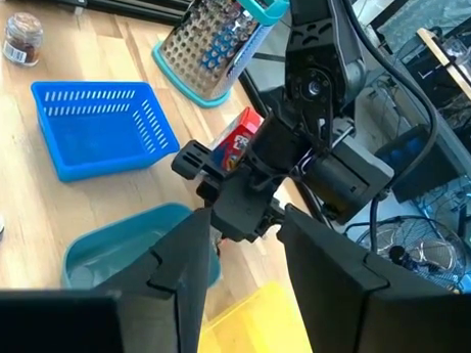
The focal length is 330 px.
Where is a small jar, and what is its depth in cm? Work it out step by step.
Position in the image: (24, 31)
Edges: (18, 64), (28, 14)
Size in the image = sqrt((28 - 18)**2 + (64 - 14)**2) = 51 px
Actual size ~ 6.3 cm
Distance = focal length * actual size / size in the image = 330 * 6.3 / 51 = 40.8 cm
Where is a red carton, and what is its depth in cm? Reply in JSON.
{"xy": [231, 142], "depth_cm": 45.1}
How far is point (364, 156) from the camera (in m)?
0.311
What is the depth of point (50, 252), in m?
0.340
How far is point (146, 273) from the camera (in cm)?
6.4
